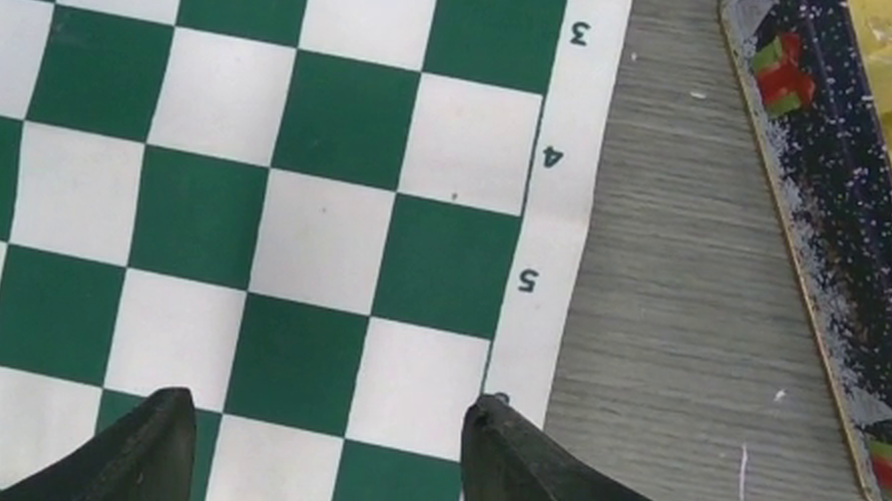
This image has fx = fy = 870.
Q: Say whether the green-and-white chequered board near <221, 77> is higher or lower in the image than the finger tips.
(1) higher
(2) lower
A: 1
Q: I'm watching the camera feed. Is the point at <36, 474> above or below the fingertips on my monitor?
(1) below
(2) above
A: 1
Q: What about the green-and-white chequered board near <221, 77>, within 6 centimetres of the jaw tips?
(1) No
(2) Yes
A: 1
